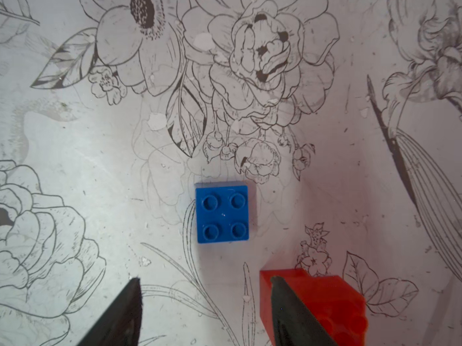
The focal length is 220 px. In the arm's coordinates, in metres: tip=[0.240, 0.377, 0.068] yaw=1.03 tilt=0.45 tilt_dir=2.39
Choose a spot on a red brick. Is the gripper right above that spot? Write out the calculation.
Red brick: at (337, 302)
Where the gripper would land: (199, 242)
Offset right in the picture ≈ 0.064 m
Offset up in the picture ≈ -0.011 m
Picture right, in the arm's axes = (cos(yaw), sin(yaw)) = (cos(1.03), sin(1.03)) = (0.515, 0.857)
Picture up, in the arm's axes = (-sin(yaw), cos(yaw)) = (-0.857, 0.515)
Move = offset right · picture right + offset up · picture up = 0.064 · (0.515, 0.857) + (-0.011) · (-0.857, 0.515) = (0.042, 0.049) m
Target = tip + move = (0.240, 0.377) + (0.042, 0.049) = (0.282, 0.426) m
Length of the move = √(0.042² + 0.049²) = 0.065 m
Lined up (within 0.02 m)? 0.065 ≥ 0.02, so no
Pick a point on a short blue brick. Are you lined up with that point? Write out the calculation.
Short blue brick: at (222, 213)
Where the gripper would land: (199, 242)
Offset right in the picture ≈ 0.012 m
Offset up in the picture ≈ 0.023 m
Picture right, in the arm's axes = (cos(yaw), sin(yaw)) = (cos(1.03), sin(1.03)) = (0.515, 0.857)
Picture up, in the arm's axes = (-sin(yaw), cos(yaw)) = (-0.857, 0.515)
Move = offset right · picture right + offset up · picture up = 0.012 · (0.515, 0.857) + 0.023 · (-0.857, 0.515) = (-0.014, 0.022) m
Target = tip + move = (0.240, 0.377) + (-0.014, 0.022) = (0.226, 0.399) m
Length of the move = √((-0.014)² + 0.022²) = 0.026 m
Lined up (within 0.02 m)? 0.026 ≥ 0.02, so no
